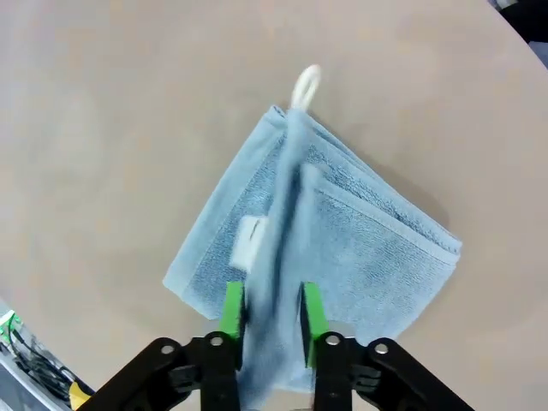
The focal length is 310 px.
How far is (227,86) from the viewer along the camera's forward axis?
0.674 feet

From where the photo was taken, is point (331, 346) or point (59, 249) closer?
point (331, 346)

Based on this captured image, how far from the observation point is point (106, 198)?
24.1 cm

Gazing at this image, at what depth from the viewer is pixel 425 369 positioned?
83 mm

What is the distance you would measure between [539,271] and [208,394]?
0.286 metres

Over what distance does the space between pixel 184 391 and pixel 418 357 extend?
226mm

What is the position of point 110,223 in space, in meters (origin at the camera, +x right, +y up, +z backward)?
(-0.145, -0.011, -0.246)

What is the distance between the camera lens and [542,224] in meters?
0.194

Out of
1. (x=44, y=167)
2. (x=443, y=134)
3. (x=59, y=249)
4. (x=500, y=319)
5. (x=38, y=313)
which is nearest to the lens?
(x=443, y=134)

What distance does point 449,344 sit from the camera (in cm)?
23.1

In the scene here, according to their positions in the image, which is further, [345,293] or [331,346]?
[345,293]

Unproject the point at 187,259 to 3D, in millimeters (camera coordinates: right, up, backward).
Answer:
(-71, -38, -242)

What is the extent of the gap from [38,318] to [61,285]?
0.096 metres

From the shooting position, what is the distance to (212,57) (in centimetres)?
20.1

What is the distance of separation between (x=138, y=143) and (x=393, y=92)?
193mm

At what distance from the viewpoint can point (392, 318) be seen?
0.722 feet

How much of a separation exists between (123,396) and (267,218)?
0.143 meters

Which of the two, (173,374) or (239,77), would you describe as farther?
(239,77)

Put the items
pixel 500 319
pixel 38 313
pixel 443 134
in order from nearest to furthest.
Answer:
pixel 443 134, pixel 500 319, pixel 38 313

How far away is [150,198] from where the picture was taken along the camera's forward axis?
0.234 m

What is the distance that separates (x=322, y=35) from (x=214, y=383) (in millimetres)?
208

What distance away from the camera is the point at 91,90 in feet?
0.718

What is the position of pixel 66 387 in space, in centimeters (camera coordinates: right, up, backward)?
(-47.4, -39.9, -50.6)
